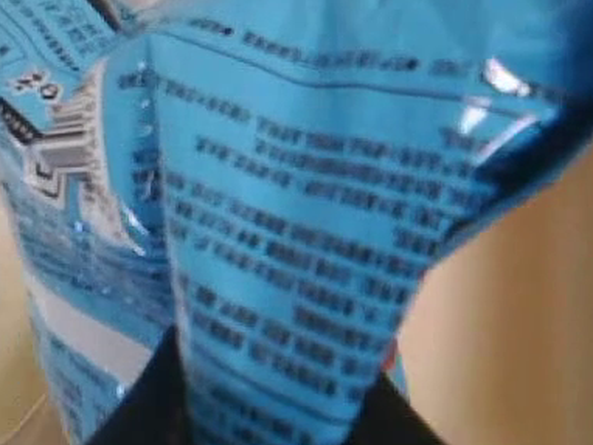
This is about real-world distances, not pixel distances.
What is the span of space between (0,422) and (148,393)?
48.8 centimetres

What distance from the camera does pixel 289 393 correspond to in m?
0.09

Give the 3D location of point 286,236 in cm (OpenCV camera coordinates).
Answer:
(-0.1, 0.2, 8.5)

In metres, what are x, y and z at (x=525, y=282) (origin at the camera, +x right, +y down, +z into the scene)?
(0.120, 0.031, 0.410)

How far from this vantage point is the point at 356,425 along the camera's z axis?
0.288ft

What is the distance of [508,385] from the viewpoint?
39.0cm

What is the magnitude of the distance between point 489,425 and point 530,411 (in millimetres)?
21

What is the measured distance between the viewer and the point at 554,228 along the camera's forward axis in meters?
0.42

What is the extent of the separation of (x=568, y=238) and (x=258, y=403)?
14.18 inches

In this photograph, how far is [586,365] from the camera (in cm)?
37.8

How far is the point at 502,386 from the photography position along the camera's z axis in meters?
0.39

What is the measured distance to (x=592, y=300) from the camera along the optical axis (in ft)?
1.28

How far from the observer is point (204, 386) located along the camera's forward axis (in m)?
0.09

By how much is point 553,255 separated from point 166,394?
1.163 ft

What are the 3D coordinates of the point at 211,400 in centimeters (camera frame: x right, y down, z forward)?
(-1.0, 2.0, 8.9)

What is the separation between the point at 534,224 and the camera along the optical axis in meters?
0.42
